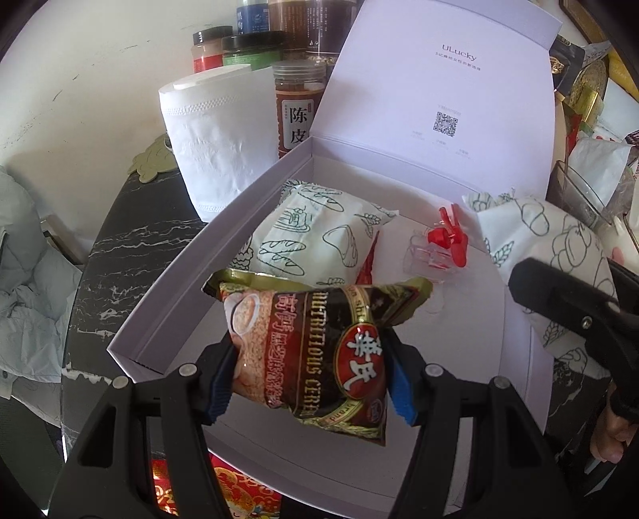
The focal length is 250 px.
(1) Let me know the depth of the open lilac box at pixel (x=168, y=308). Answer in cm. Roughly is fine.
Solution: Approx. 12 centimeters
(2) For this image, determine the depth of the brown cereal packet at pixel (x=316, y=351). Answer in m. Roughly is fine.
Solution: Approx. 0.08 meters
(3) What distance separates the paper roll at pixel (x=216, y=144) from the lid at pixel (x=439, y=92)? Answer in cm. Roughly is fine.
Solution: Approx. 19 centimeters
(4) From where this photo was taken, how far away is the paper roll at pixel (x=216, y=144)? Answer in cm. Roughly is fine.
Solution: Approx. 15 centimeters
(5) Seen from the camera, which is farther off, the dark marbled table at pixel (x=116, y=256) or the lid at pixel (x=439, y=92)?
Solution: The dark marbled table
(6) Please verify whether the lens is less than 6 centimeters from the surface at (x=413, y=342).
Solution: No
